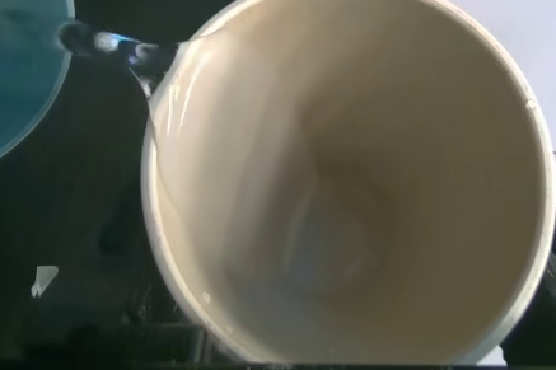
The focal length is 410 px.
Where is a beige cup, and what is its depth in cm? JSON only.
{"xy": [361, 92], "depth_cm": 11.3}
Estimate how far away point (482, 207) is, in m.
0.092
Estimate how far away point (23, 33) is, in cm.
10.7
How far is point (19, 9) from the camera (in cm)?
10.5
